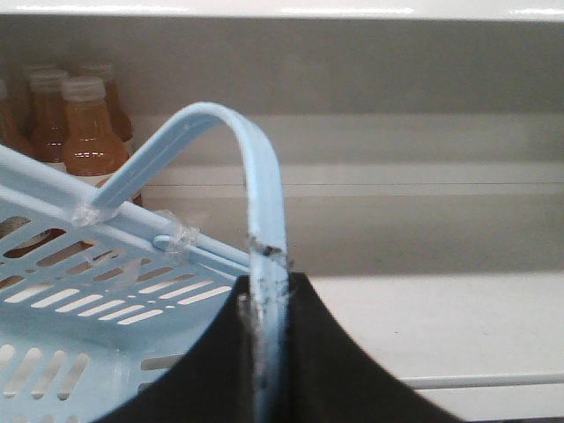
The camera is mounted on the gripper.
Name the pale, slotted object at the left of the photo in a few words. A plastic basket
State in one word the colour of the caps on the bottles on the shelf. Brown
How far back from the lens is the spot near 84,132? 39.8 centimeters
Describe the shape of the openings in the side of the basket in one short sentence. The openings are elongated slots with rounded ends.
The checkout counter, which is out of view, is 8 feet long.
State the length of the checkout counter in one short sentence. The checkout counter is 8 feet long.
